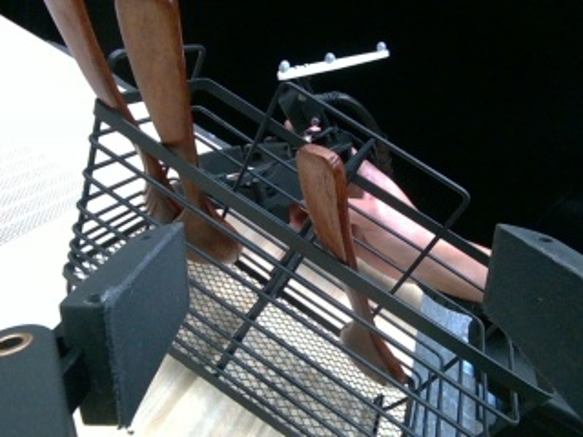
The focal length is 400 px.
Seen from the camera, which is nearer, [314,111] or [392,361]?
[392,361]

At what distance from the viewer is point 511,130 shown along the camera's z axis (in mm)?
1065

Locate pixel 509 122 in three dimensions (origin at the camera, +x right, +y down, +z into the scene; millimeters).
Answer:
(595, -261, 1059)

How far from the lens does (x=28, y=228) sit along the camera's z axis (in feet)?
0.846

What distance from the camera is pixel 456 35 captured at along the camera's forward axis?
1003 millimetres

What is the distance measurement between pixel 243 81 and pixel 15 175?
1.092 m

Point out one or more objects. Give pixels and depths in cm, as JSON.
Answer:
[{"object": "wooden handles", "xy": [163, 110], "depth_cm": 12.9}]

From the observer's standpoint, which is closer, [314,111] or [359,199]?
[314,111]

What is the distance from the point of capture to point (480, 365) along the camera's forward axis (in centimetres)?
13.4

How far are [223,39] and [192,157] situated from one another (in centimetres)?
123.5

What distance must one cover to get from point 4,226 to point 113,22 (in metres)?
1.392

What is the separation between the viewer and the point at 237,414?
21.8cm

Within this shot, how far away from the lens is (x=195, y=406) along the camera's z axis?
0.212m

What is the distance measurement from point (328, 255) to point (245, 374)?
0.443 feet

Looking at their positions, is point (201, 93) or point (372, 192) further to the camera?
point (201, 93)

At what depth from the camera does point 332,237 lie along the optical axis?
0.131 metres

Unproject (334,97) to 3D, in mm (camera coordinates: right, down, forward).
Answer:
(29, -81, 264)

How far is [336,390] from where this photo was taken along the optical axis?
24.8cm
